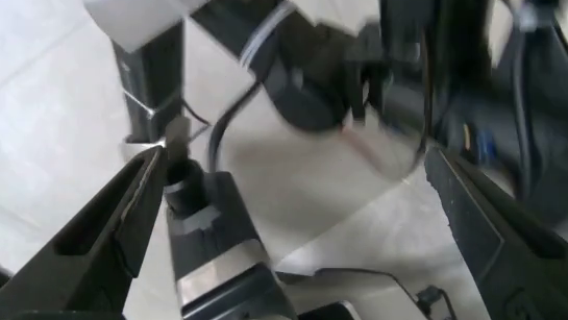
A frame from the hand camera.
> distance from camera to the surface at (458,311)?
Approx. 0.719 m
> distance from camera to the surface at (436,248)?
Approx. 0.825 m
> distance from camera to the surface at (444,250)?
Approx. 0.812 m
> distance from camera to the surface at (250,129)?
Approx. 0.776 m
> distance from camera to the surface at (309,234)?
Approx. 1.018 m
